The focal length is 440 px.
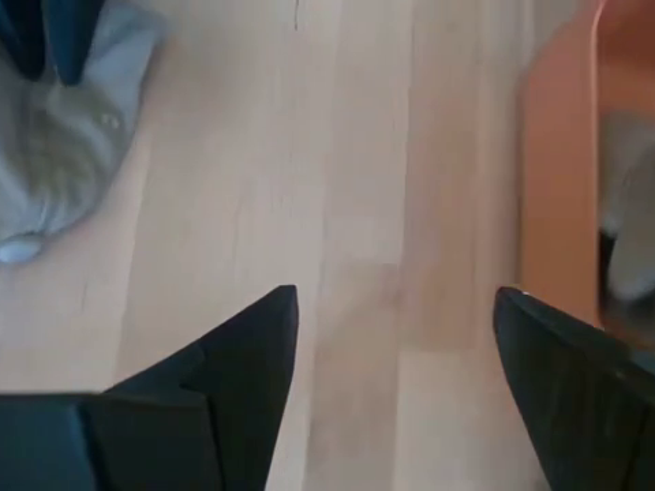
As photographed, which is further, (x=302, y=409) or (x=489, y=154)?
(x=489, y=154)

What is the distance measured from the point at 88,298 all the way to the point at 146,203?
0.051 m

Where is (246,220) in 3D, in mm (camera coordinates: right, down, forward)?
(-42, -13, 233)

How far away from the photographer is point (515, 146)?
0.937ft

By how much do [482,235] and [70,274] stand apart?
221mm

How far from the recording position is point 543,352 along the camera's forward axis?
80 mm

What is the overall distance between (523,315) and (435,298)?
166mm

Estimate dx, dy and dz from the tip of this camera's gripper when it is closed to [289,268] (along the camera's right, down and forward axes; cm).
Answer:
(-3.6, -0.7, 12.6)

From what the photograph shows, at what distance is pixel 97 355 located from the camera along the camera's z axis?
0.205 meters

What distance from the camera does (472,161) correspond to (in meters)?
0.276

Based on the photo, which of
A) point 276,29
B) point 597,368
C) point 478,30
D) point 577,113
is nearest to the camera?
point 597,368

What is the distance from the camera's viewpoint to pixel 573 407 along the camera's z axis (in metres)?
0.071

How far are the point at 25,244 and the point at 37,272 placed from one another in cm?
1.4

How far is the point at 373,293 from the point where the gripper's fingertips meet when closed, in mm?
134

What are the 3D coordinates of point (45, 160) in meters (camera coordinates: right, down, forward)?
(-0.132, -0.040, 0.215)

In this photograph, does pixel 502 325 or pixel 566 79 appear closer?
pixel 502 325

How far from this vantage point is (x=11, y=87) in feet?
0.696

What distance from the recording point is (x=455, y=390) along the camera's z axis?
243 millimetres

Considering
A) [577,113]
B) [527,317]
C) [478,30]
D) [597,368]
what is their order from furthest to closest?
[478,30]
[577,113]
[527,317]
[597,368]

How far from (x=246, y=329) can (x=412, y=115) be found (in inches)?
8.79

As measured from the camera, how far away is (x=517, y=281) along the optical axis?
0.871 ft

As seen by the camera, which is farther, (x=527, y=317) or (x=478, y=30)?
(x=478, y=30)

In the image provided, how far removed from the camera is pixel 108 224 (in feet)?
0.714

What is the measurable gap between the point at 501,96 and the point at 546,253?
11.9 cm

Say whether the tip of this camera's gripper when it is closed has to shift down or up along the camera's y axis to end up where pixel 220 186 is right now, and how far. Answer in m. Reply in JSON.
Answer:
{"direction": "up", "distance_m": 0.049}

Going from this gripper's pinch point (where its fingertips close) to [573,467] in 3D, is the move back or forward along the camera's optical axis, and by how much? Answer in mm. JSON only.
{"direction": "back", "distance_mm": 36}

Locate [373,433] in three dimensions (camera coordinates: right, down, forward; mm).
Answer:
(24, 97, 228)
